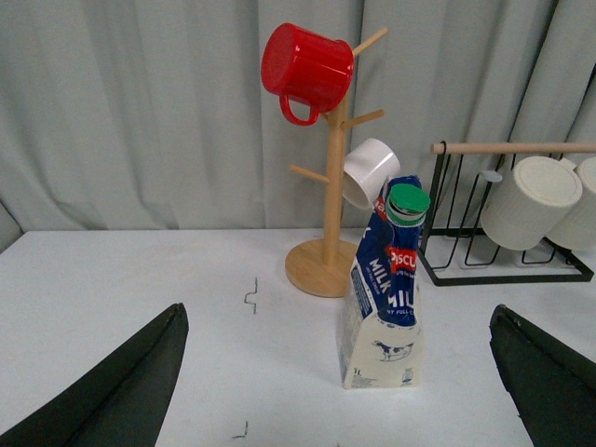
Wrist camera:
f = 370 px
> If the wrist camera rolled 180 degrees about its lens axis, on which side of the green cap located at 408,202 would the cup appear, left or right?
right
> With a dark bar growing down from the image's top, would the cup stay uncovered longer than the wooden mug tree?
no
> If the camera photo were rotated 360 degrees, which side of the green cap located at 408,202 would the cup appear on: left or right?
left
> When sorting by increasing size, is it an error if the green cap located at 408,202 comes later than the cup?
yes
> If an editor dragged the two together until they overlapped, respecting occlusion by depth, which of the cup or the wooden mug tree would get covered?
the wooden mug tree
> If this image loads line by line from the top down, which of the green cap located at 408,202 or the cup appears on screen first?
the cup
